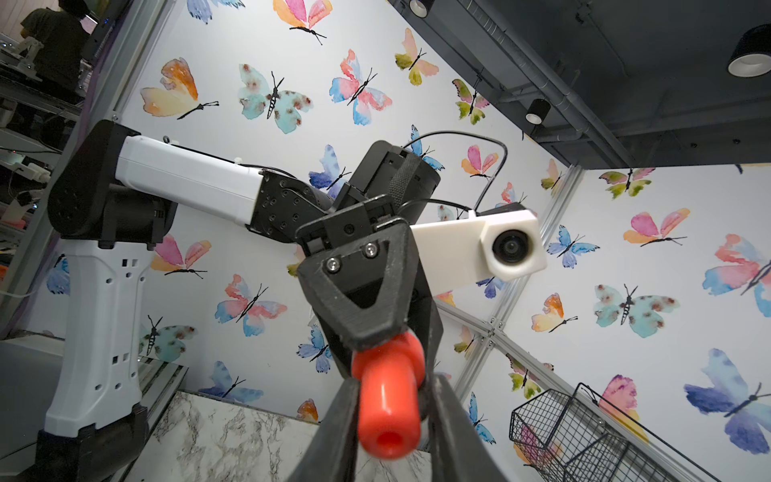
width of the slim handle (mm) = 17
measured depth of the slim handle (mm) = 71
